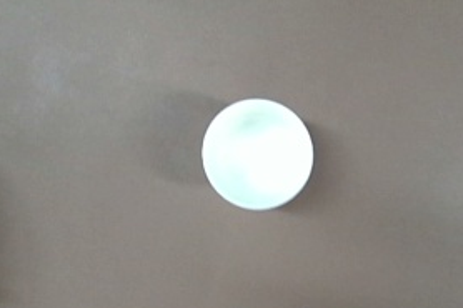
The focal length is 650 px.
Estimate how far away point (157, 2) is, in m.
0.53
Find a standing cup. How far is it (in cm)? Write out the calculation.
Position in the image: (257, 154)
Opposite edges: (200, 154), (313, 154)
Apparent span = 313 - 200 = 113 px
Physical span ≈ 8.0 cm
Depth = focal length * physical span / apparent span = 650 * 8.0 / 113 = 46.0 cm
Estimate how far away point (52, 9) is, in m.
0.53
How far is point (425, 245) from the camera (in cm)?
54.3
